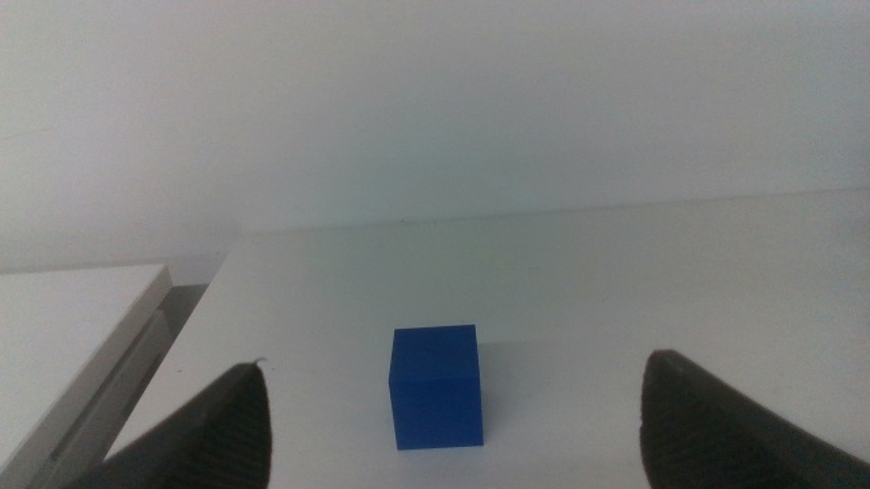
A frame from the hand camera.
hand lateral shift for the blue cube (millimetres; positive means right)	-5
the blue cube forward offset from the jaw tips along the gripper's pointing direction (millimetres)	200
